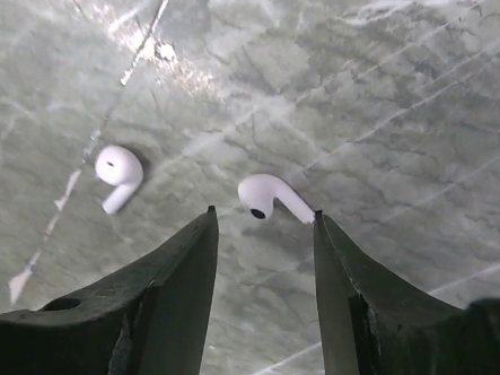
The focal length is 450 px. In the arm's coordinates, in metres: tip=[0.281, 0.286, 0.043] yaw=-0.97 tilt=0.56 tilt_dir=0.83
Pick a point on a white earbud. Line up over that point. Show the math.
White earbud: pixel (260, 190)
Where the gripper would land: (277, 193)
Offset right in the picture ~ -0.006 m
Offset up in the picture ~ 0.002 m
Picture right, in the arm's axes = (cos(yaw), sin(yaw)) = (cos(-0.97), sin(-0.97)) = (0.565, -0.825)
Picture up, in the arm's axes = (-sin(yaw), cos(yaw)) = (0.825, 0.565)
Move = offset right * picture right + offset up * picture up = -0.006 * (0.565, -0.825) + 0.002 * (0.825, 0.565) = (-0.002, 0.006) m
New position = tip + move = (0.281, 0.286) + (-0.002, 0.006) = (0.279, 0.292) m
Length of the move = sqrt((-0.002)**2 + 0.006**2) = 0.006 m
Lined up already (within 0.02 m)? 0.006 < 0.02, so yes
